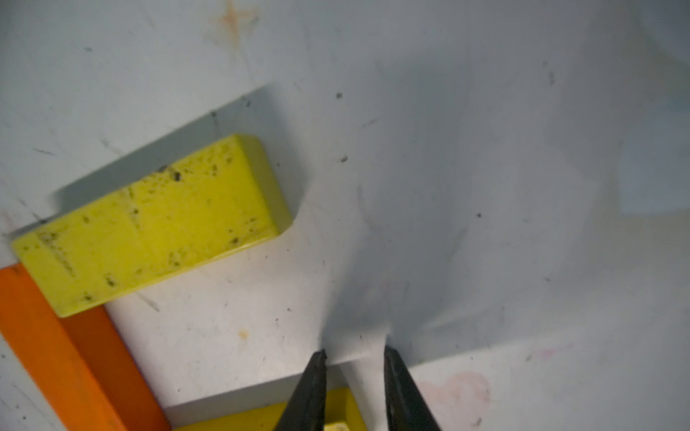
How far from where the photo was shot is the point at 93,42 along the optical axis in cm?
7.6

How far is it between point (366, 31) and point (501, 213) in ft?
0.22

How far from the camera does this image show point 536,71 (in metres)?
0.07

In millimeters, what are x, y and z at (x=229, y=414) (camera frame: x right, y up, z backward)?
(-53, -79, -108)

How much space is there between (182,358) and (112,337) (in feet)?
0.09

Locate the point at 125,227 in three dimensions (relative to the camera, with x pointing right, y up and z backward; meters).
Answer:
(-0.070, -0.001, -0.076)

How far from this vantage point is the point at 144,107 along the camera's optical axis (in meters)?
0.08

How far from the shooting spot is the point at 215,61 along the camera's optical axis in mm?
75

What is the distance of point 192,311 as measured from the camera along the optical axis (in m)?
0.10

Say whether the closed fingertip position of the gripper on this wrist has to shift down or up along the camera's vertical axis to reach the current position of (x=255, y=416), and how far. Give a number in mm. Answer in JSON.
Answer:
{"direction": "down", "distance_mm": 26}

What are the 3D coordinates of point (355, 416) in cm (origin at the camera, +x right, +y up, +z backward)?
(0.3, -7.1, -9.5)

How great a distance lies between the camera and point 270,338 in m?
0.10

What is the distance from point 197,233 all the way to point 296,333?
50 mm

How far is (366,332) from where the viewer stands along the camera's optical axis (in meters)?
0.09

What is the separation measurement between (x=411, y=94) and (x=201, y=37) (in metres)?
0.07

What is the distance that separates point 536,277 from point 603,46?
2.52 inches

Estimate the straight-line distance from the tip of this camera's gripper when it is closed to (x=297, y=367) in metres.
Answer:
0.02

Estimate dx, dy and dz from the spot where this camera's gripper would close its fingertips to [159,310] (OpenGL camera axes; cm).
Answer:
(-7.7, 1.8, -0.2)

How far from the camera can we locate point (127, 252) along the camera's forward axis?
0.08 metres

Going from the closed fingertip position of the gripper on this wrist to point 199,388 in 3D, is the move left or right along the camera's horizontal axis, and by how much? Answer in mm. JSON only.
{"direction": "left", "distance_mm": 66}

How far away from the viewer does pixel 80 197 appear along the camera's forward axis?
9.0 cm

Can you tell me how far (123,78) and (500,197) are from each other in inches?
4.96
